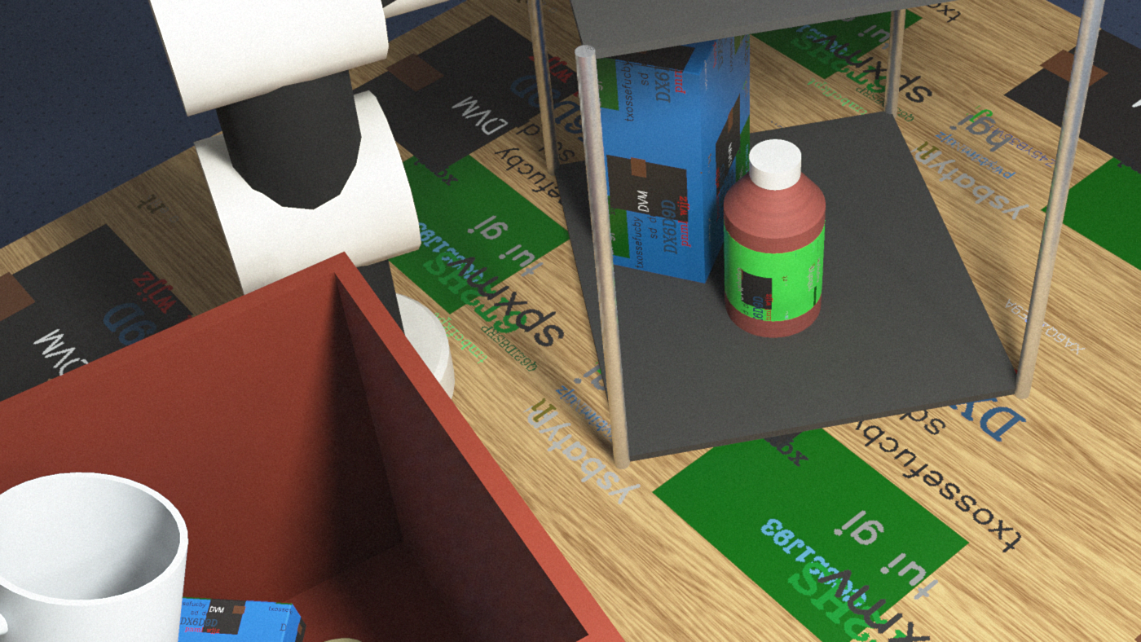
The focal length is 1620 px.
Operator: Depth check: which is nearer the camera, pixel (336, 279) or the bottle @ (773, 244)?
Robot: pixel (336, 279)
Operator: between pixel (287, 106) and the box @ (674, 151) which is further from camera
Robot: box @ (674, 151)
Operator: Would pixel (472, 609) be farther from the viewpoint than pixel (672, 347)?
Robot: Nope
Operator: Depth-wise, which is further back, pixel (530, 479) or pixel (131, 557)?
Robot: pixel (530, 479)
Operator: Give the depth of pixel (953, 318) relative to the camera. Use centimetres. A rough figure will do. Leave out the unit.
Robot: 101
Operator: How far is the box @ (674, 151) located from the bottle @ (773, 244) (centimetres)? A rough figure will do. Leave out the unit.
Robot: 8
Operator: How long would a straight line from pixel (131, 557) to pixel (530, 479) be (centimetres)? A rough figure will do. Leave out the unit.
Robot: 31
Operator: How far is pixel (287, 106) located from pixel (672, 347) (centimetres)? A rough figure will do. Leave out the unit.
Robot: 32
